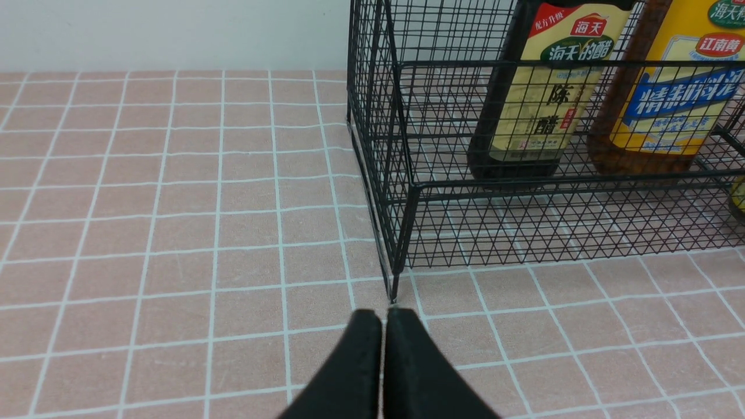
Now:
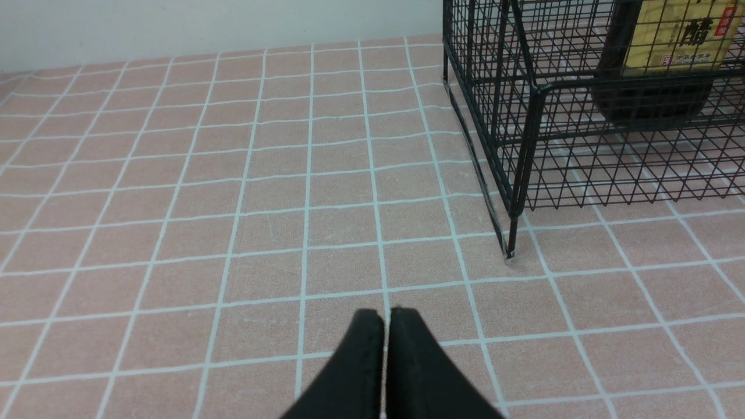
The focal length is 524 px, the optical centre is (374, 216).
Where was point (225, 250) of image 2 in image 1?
[136, 291]
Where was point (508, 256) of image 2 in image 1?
[392, 301]
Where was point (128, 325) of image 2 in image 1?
[42, 367]
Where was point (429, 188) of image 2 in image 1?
[329, 231]
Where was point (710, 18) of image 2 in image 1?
[556, 116]
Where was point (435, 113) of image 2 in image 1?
[338, 154]
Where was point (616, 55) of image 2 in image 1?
[486, 135]
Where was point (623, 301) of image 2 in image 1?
[478, 342]
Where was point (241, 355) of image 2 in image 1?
[153, 396]
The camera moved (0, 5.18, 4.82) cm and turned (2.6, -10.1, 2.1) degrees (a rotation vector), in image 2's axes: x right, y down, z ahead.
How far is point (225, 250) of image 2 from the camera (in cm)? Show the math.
In image 1: (136, 291)
Lens distortion: small
With the camera's turn undone = (136, 291) rotated by (-2.6, 10.1, -2.1) degrees = (242, 317)
Parallax in y = 317 - 250 = 67 px
Pixels from centre = 317 - 216 = 101 px
Depth = (focal length * move down - pixels from centre * move ahead) / parallax = (524 * 5.18 - 101 * 4.82) / 67 = (2714.32 - 486.82) / 67 = 2227.5 / 67 = 33.2 cm
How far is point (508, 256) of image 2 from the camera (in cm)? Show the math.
In image 1: (392, 301)
Lens distortion: small
With the camera's turn undone = (392, 301) rotated by (-2.6, 10.1, -2.1) degrees = (490, 325)
Parallax in y = 325 - 256 = 69 px
Pixels from centre = 325 - 216 = 109 px
Depth = (focal length * move down - pixels from centre * move ahead) / parallax = (524 * 5.18 - 109 * 4.82) / 69 = (2714.32 - 525.38) / 69 = 2188.94 / 69 = 31.7 cm
